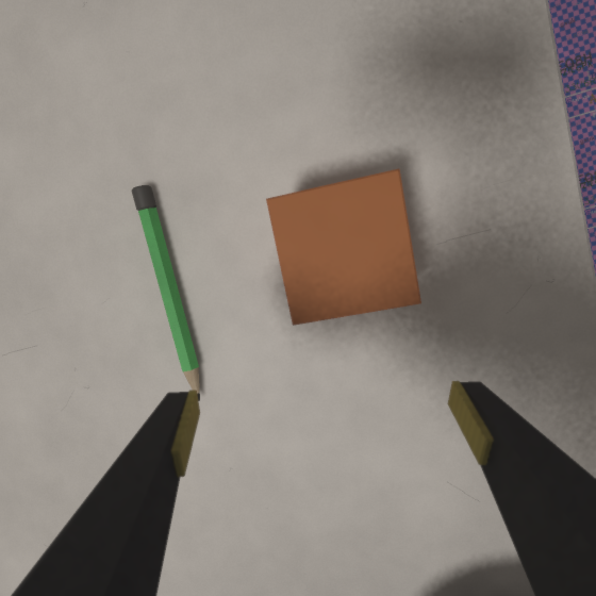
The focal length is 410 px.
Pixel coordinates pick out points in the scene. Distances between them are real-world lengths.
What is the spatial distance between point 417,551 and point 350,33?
0.255m

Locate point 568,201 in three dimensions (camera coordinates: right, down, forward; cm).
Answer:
(11.7, -4.2, 17.9)

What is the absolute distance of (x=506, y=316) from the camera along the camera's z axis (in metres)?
0.191

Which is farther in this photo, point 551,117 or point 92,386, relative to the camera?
point 92,386

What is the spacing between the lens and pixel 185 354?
0.207 metres

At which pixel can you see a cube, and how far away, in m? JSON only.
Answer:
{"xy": [345, 248], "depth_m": 0.148}

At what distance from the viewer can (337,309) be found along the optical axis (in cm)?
15.2

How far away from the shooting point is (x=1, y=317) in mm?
228

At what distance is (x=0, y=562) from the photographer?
0.259 m

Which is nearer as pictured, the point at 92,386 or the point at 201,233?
the point at 201,233

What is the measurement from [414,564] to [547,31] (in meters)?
0.259

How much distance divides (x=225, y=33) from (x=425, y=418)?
0.204 meters

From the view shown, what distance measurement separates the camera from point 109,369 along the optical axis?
22.4cm

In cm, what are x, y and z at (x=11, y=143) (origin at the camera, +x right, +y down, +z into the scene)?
(-14.6, -7.9, 21.0)

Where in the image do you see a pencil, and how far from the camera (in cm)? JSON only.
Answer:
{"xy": [167, 283], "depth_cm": 20.2}

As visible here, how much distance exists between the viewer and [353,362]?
0.205 metres

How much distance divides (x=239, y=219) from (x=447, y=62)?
0.374 ft

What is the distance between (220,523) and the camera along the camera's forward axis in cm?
23.1

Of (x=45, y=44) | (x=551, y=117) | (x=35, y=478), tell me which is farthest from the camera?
(x=35, y=478)
